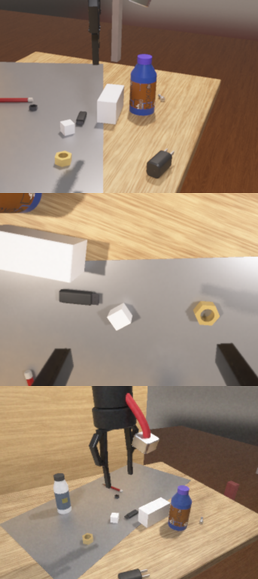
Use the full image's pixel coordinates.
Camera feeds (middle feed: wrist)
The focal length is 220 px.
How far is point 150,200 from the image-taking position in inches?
9.42

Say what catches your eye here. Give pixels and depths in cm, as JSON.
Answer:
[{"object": "box", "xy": [31, 252], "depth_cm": 22.0}, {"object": "plug", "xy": [78, 297], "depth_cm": 27.3}, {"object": "cube", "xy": [119, 316], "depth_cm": 26.4}, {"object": "nut", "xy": [209, 318], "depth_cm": 26.8}]

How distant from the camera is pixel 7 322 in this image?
30.8 cm

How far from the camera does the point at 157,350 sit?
0.297 metres

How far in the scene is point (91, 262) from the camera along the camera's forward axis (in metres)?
0.268

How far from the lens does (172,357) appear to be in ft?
0.978

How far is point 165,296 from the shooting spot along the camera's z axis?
0.271m

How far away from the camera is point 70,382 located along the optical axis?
1.083 feet

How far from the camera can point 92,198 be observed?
0.245 meters
